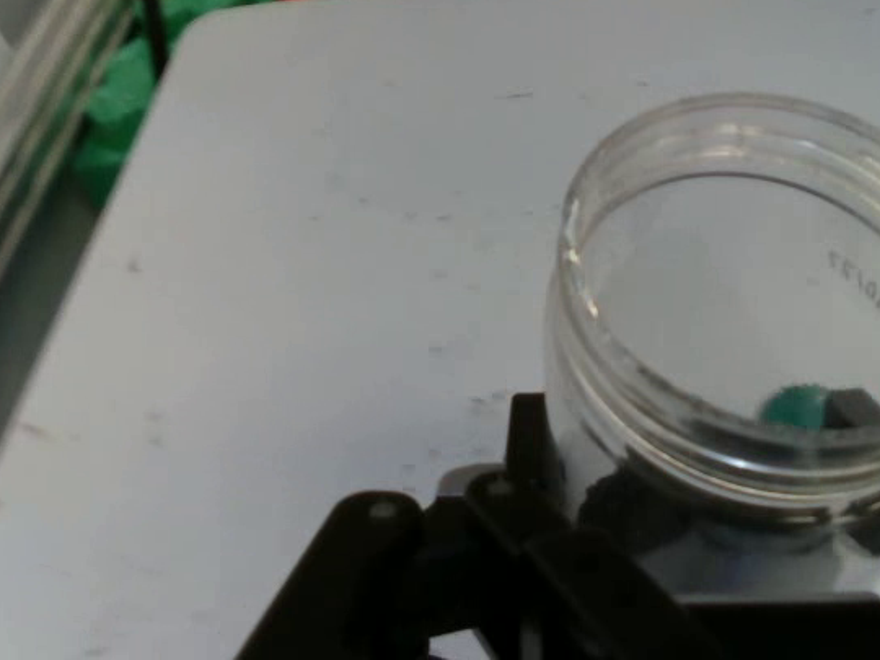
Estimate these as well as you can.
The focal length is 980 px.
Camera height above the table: 43.6 cm.
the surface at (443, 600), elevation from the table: 31.0 cm.
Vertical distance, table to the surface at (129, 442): 0.0 cm.
